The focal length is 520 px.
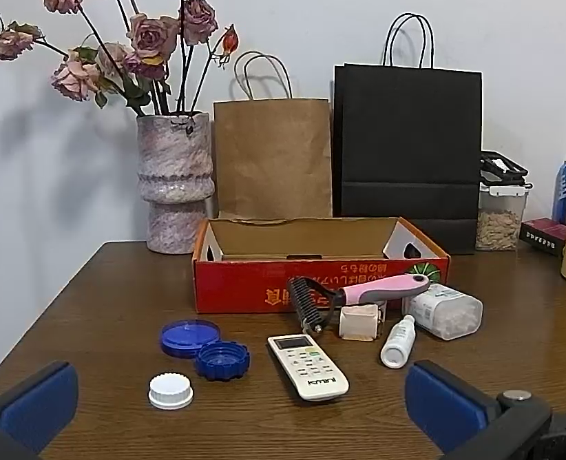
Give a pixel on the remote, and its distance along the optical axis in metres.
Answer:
[306, 366], 0.473 metres

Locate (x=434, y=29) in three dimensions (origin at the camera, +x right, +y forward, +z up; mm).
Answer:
(296, 909, 385)

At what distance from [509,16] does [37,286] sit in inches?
44.47

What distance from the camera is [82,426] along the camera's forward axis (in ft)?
1.298

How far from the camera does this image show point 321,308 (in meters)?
0.622

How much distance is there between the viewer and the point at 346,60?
91.7 centimetres

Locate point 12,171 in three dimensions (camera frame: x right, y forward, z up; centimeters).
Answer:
(-54.6, 93.3, 12.2)

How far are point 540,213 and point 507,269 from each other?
0.952 feet

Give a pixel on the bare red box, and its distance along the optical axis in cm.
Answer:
[246,288], 62.8 cm

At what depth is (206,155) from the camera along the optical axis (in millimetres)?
861

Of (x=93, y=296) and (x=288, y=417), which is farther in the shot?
(x=93, y=296)

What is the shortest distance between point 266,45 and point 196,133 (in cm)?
22.6

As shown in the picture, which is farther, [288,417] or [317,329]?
[317,329]

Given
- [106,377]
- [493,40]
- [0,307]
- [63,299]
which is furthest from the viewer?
[0,307]

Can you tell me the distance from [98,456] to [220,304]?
29.4 centimetres

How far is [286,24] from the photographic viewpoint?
2.936ft

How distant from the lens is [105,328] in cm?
58.6

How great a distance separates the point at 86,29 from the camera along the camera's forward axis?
2.846 feet

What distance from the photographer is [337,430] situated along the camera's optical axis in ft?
1.338
